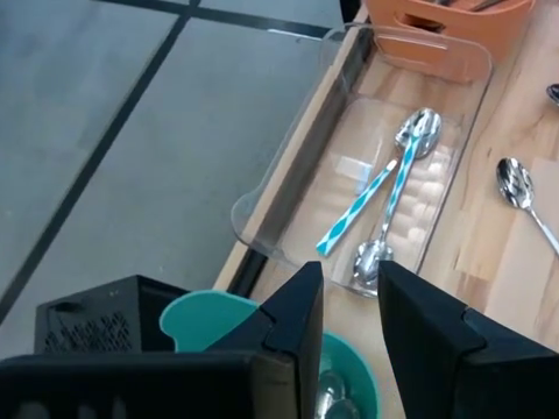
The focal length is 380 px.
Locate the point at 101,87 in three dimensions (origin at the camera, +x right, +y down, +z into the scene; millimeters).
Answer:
(-844, -583, 1891)

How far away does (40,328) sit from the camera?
0.805 m

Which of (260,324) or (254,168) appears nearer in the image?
(260,324)

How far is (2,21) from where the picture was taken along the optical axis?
2.366 meters

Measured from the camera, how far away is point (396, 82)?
46.1 cm

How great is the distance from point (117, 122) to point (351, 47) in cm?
153.8

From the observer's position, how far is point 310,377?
3.18 inches

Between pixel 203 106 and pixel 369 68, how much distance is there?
4.192ft

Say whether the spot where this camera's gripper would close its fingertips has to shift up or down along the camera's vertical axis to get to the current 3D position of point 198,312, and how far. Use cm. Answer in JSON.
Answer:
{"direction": "down", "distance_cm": 6.7}

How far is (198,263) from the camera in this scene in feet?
4.569

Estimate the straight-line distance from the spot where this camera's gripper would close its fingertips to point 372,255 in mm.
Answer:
294

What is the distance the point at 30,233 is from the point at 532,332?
1.861 metres

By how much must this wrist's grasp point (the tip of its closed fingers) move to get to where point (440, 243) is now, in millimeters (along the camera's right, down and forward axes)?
(146, 15, 267)

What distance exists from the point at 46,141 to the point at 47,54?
0.588m

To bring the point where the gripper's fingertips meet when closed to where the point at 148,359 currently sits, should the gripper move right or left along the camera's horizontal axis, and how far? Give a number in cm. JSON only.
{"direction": "left", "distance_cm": 3.3}

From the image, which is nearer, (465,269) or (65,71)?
(465,269)

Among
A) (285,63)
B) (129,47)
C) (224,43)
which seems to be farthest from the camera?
(129,47)

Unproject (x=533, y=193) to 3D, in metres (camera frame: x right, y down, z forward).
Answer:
(0.262, -0.016, 0.363)

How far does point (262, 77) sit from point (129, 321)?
3.869ft

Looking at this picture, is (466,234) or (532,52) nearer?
(466,234)

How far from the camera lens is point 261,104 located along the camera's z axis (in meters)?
1.566

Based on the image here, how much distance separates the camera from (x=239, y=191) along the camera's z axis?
1.453 meters

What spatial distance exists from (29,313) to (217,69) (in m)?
1.241

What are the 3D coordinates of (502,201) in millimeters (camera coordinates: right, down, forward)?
(232, -8, 370)

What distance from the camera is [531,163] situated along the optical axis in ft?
1.232

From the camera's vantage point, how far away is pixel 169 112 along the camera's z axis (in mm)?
1699

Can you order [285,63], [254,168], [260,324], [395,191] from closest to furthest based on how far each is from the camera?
[260,324]
[395,191]
[254,168]
[285,63]
